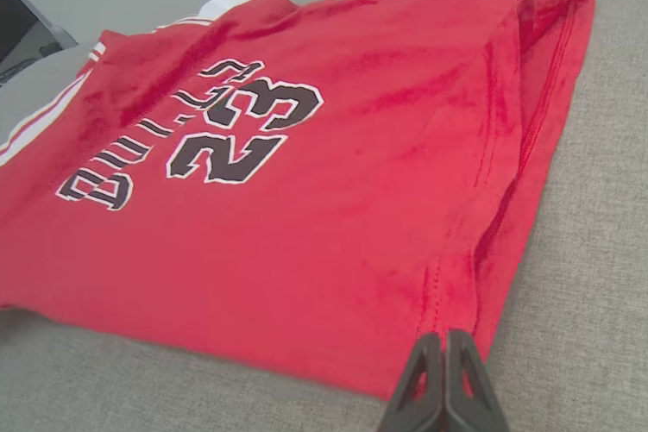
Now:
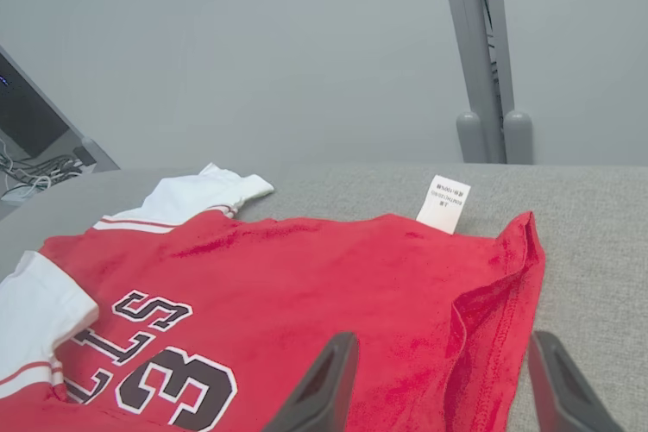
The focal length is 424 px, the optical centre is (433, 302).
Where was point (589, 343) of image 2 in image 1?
out of view
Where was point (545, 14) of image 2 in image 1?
out of view
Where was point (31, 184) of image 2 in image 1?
out of view
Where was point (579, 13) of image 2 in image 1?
out of view
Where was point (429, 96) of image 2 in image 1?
out of view
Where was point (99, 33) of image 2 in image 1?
out of view
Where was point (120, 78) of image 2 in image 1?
out of view
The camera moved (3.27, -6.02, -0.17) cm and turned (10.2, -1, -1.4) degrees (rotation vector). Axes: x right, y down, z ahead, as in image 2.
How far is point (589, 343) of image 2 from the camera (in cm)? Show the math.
Match in image 1: out of view, so can't triangulate
Depth by eye: about 20.6 cm
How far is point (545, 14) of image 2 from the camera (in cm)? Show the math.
Match in image 1: out of view, so can't triangulate
Depth by eye: about 48.2 cm
